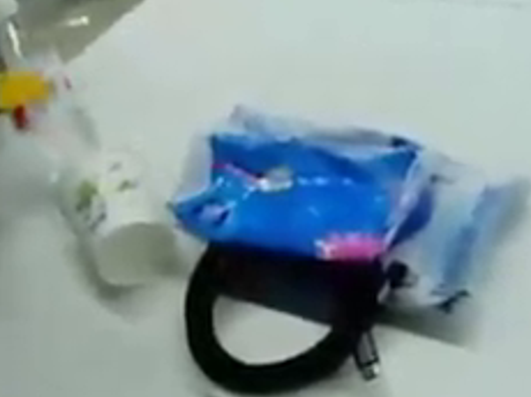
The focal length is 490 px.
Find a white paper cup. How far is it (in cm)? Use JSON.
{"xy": [107, 201], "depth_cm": 30.4}
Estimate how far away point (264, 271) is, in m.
0.295
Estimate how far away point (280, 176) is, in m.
0.289
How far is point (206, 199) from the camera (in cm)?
29.3
